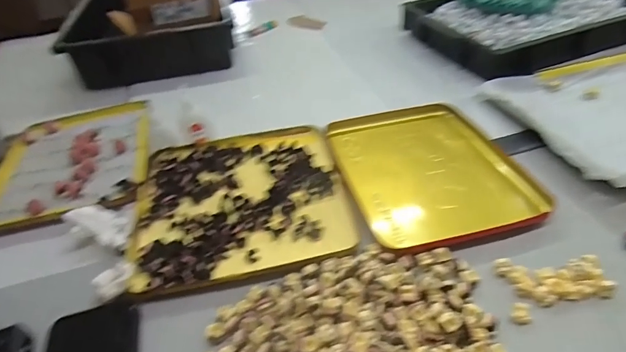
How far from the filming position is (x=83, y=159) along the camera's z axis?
1.877 feet

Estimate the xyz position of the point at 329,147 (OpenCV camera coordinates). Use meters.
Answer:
(0.023, -0.039, 0.545)

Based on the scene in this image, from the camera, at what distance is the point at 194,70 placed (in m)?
0.766

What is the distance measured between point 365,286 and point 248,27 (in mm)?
738

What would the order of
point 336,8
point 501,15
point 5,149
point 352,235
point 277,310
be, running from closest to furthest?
point 277,310 → point 352,235 → point 5,149 → point 501,15 → point 336,8

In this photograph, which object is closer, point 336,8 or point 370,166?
point 370,166

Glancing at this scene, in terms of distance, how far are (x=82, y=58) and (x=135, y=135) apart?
22.6 centimetres

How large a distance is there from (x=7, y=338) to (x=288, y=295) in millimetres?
242

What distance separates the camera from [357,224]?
0.437 metres

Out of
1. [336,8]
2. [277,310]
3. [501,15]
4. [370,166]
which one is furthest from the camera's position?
[336,8]

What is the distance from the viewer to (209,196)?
498 mm

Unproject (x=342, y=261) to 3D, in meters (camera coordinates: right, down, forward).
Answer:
(0.029, 0.085, 0.397)

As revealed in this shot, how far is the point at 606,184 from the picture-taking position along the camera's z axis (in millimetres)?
435

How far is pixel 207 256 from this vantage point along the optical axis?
411 millimetres

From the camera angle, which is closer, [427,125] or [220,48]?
[427,125]

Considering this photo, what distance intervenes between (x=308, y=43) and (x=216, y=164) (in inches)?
17.74

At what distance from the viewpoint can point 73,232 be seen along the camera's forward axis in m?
0.433

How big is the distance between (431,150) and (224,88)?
1.268 ft

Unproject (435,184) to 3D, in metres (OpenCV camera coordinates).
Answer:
(0.152, 0.011, 0.499)

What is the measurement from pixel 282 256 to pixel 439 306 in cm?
16.0

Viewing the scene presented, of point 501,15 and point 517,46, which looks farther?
point 501,15

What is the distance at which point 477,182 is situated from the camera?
0.488m

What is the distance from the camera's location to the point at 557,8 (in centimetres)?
74.9
